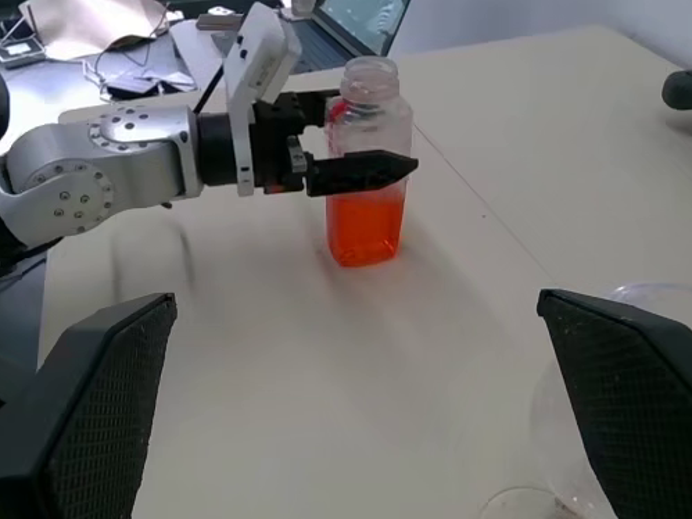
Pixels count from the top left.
Prompt: What's the 3D distance the surface at (x=175, y=213) to the surface at (x=43, y=165)? No need to be exact. Tell me briefly.
Response: It comes to 173 mm.

Prompt: In the actual world, the surface at (x=639, y=25) is how far from the surface at (x=425, y=411)? No need to be exact. Tell me briefly.
Response: Just about 691 mm.

Prompt: Does the surface at (x=639, y=25) sit beyond the 400 mm mark from the camera? Write 1 for yes and 0 for no.
Response: 1

Prompt: what is distance of the surface at (x=43, y=165) to the camera
No need to be exact. Tell me briefly.
Response: Its depth is about 312 mm.

Prompt: What's the range from the camera to the surface at (x=491, y=213)? No need to be exact. Tell me briefly.
Response: Somewhere near 500 mm.

Prompt: Depth reading at the surface at (x=175, y=213)? No need to be exact. Tell me briefly.
Response: It's 483 mm away.

Prompt: Which one's nearer, the surface at (x=161, y=246) or the surface at (x=425, y=411)? Tell me briefly.
Response: The surface at (x=425, y=411) is nearer.

Prompt: Has the surface at (x=354, y=318) got more than 300 mm of space between it and the camera? Write 1 for yes and 0 for no.
Response: 1

